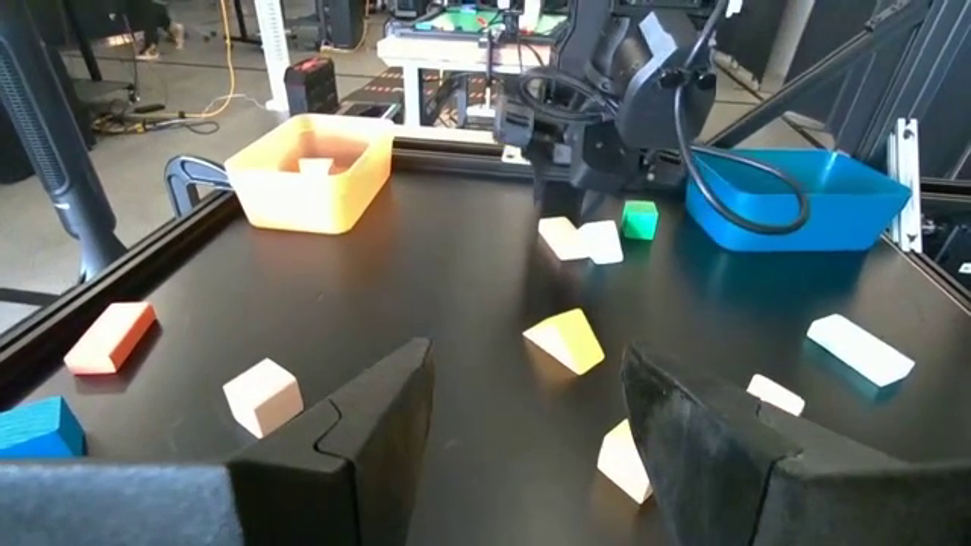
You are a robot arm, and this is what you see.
If the left side of the image is trimmed away right up to the gripper, is the tan cube seen at (264, 399) removed? Yes
I want a half-size crop that includes the tan cube seen at (264, 399). Which half do I discard, left or right? Right
Is 'go right' good advice for getting the gripper to the orange-red block seen at (99, 354), judging by the camera view? No
If a perception system reported the orange-red block seen at (99, 354)'s side relative to the gripper in the camera view with left and right swapped by a bug, which side would it report, right or left? Right
